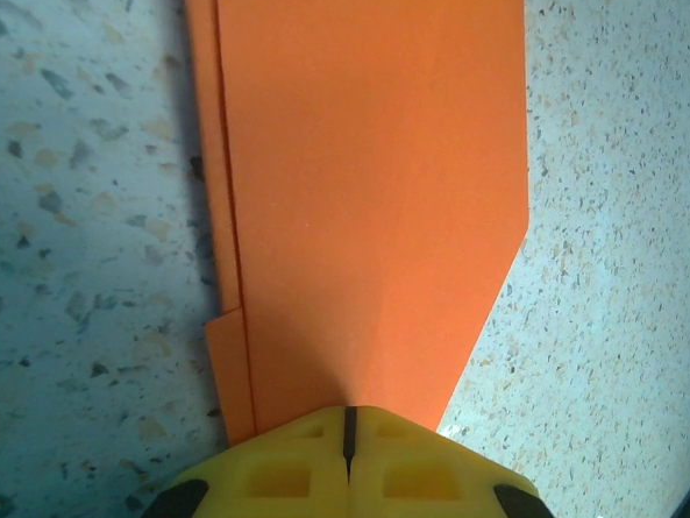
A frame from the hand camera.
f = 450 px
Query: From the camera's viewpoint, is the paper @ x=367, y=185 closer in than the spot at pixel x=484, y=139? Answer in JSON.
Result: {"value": true}
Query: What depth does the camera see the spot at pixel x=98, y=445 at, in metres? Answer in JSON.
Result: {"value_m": 0.065}
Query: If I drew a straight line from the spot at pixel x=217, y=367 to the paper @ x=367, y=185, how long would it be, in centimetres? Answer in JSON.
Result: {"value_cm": 4.4}
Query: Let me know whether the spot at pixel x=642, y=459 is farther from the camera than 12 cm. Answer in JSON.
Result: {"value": true}
